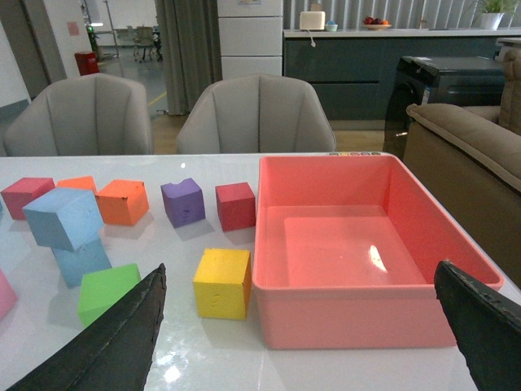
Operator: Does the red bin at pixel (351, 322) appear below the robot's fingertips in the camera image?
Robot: Yes.
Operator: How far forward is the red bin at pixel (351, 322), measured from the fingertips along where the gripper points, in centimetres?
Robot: 15.1 cm.
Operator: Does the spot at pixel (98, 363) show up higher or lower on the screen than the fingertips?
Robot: Lower.
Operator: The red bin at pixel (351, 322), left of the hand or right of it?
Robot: Right.
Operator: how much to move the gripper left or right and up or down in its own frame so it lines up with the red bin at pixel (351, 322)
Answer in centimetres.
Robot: 8.5 cm right, 20.9 cm down.
